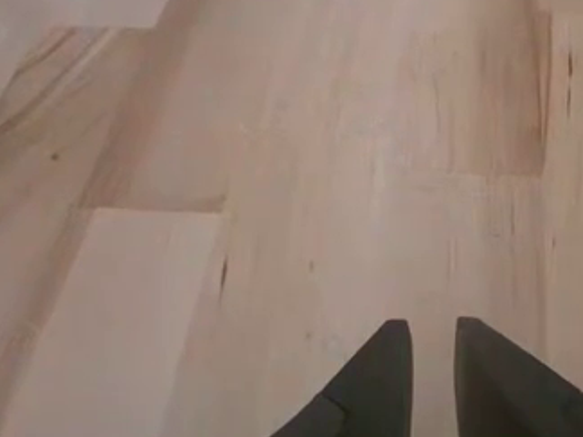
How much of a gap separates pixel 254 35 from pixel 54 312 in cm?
11.4

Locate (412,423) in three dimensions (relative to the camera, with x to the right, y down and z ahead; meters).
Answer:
(0.028, 0.048, 0.131)

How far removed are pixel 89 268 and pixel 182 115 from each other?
0.058 m

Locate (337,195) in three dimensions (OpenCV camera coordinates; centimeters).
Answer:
(1.4, -0.7, 17.1)

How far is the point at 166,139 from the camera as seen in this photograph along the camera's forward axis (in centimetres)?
19.6

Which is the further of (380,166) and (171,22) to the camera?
(171,22)

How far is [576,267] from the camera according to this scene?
143 millimetres

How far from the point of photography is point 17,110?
0.709 ft

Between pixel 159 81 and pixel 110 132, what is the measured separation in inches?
0.98

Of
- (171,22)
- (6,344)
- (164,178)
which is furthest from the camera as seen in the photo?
(171,22)

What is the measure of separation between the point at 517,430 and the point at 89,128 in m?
0.175

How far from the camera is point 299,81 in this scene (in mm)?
198

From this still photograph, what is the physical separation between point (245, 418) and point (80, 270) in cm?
6.7

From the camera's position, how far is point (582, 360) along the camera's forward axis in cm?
13.0

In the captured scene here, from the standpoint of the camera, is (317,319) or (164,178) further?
(164,178)

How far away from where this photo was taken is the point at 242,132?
191 millimetres

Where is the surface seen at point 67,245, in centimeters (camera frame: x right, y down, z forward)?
(-6.4, 0.8, 18.0)

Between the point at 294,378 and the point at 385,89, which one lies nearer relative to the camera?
the point at 294,378

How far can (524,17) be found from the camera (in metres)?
0.196

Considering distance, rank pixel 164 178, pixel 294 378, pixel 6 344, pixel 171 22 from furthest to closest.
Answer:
pixel 171 22 → pixel 164 178 → pixel 6 344 → pixel 294 378

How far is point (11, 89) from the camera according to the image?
22.3 cm

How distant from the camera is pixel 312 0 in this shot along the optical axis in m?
0.221

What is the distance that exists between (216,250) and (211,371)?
35 millimetres
